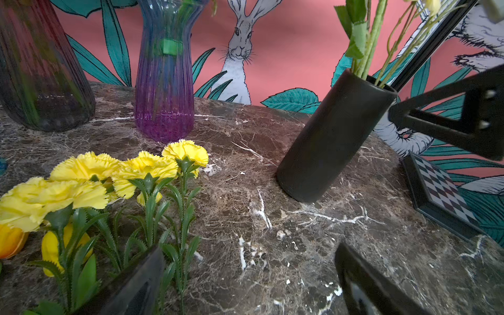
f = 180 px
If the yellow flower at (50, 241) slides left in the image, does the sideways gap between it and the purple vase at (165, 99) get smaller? No
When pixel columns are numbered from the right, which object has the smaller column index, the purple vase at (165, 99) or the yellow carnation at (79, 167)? The purple vase
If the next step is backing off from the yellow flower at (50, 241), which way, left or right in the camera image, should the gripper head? Right
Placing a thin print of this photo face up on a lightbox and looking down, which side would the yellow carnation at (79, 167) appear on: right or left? Left
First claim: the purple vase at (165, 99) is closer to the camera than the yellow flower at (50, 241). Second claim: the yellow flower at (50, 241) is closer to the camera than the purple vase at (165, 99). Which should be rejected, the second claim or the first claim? The first claim
